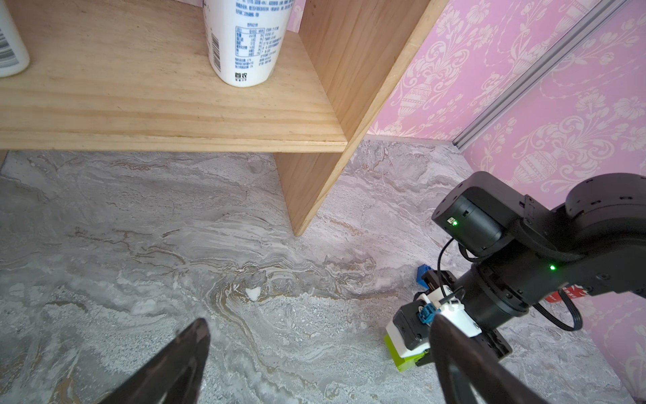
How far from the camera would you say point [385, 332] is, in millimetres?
Around 365 millimetres.
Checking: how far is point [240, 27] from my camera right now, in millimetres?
Point [240, 27] sits about 171 millimetres away.
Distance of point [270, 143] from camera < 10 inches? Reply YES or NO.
YES
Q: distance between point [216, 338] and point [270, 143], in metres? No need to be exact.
Roughly 0.24 metres in a straight line.
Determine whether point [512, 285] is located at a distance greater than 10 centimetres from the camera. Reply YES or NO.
YES
